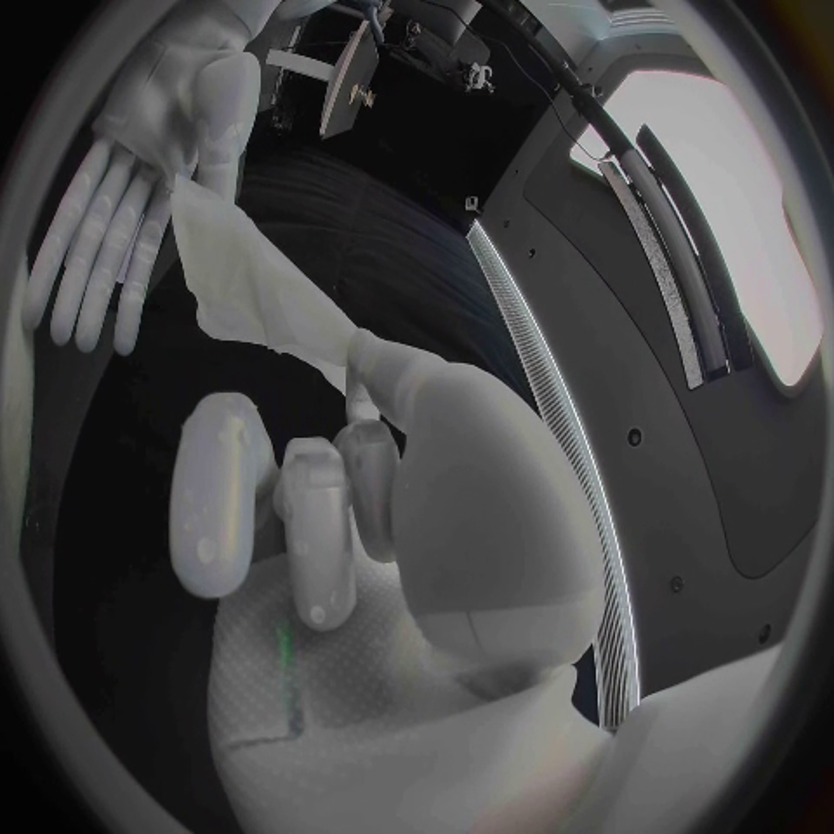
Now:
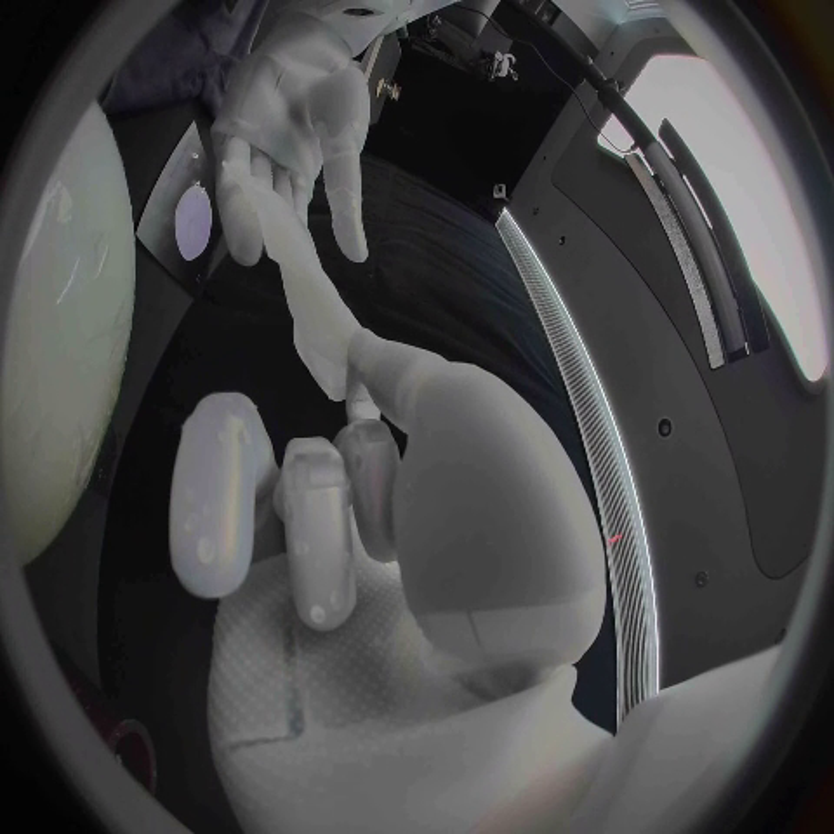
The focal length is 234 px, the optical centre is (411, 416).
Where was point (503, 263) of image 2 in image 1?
[473, 276]
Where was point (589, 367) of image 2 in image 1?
[559, 380]
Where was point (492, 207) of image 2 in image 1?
[464, 219]
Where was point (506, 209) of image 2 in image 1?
[477, 221]
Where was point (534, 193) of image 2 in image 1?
[505, 206]
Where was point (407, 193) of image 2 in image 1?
[378, 203]
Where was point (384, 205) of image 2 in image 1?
[354, 215]
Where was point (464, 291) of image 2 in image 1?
[432, 304]
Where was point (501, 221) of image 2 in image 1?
[472, 233]
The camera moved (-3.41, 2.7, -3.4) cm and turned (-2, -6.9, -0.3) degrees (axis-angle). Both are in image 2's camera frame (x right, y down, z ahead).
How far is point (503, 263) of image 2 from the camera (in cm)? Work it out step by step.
In image 1: (473, 276)
Lens distortion: too large to triangulate
Depth ≈ 172.2 cm
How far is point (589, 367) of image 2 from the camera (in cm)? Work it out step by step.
In image 1: (559, 380)
Lens distortion: too large to triangulate
Depth ≈ 120.0 cm
